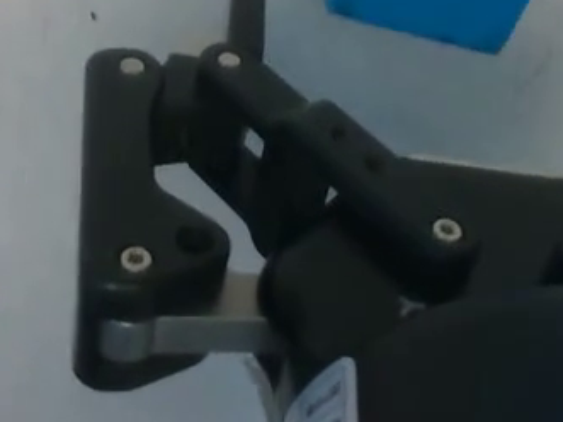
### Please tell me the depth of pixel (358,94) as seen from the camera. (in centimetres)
The distance between the lens and pixel (358,94) is 33.8 cm.

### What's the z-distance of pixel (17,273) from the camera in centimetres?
The estimated depth of pixel (17,273) from the camera is 39.2 cm.

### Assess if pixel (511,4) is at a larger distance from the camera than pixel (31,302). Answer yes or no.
No.

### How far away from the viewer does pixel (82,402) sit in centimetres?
Along the camera's viewing axis, pixel (82,402) is 44.6 cm out.

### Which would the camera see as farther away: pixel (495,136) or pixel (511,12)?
In this photo, of pixel (495,136) and pixel (511,12), the more distant one is pixel (495,136).

